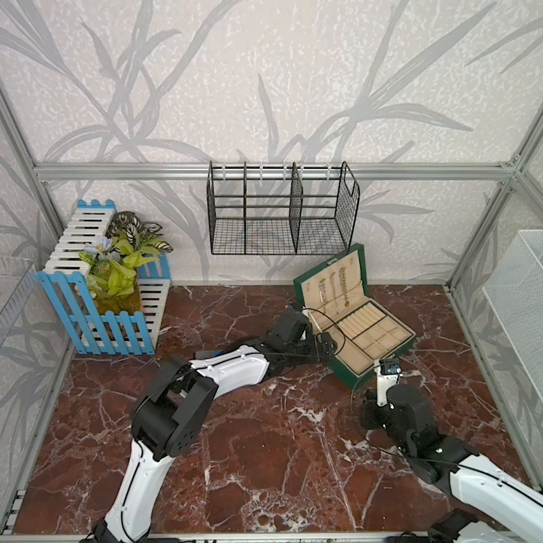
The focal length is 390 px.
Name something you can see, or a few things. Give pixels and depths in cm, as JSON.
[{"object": "artificial plant in amber vase", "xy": [114, 264], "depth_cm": 89.9}, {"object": "blue white picket fence planter", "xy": [64, 281], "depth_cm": 86.7}, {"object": "black wire basket", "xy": [254, 209], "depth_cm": 107.8}]
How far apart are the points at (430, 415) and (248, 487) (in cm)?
41.9
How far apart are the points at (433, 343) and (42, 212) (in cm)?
112.5
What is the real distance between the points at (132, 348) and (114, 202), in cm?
40.2
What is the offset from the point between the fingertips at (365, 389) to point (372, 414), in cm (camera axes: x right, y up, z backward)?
-1.5, -2.9, 9.9
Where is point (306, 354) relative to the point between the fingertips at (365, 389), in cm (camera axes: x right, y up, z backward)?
-12.9, 7.7, -2.2
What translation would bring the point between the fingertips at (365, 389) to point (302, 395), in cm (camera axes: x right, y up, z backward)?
-12.4, -3.8, -12.4
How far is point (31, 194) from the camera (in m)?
0.98
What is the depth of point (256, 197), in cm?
105.3
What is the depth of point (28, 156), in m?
0.92
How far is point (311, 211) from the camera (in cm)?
108.7
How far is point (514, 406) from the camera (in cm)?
100.1
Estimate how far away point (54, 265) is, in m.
0.90
